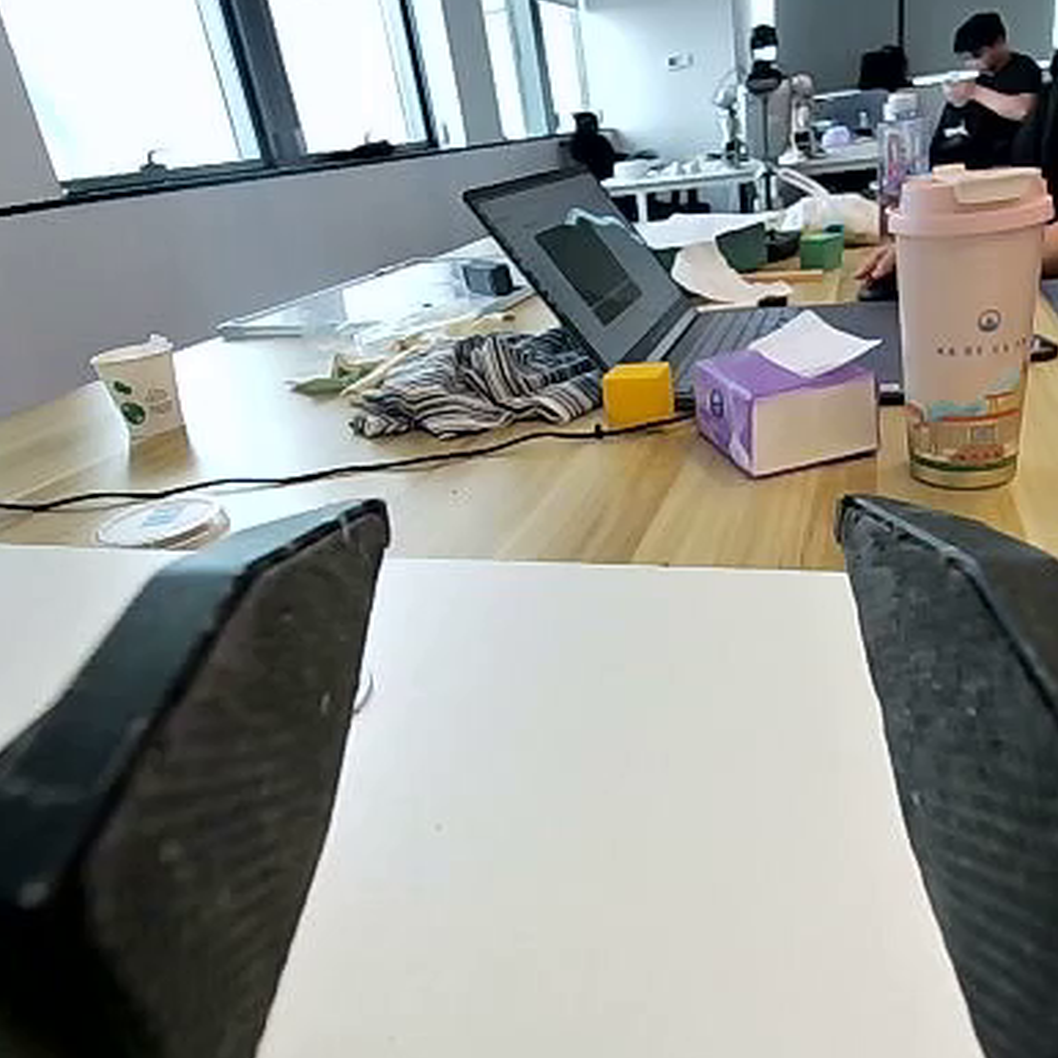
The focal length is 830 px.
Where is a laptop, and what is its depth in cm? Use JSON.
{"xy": [560, 226], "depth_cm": 91.6}
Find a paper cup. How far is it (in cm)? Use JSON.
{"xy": [138, 382], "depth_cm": 87.3}
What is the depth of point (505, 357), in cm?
82.4
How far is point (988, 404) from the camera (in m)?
0.51
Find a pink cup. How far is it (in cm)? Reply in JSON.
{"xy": [968, 231], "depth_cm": 47.2}
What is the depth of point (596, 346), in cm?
81.0
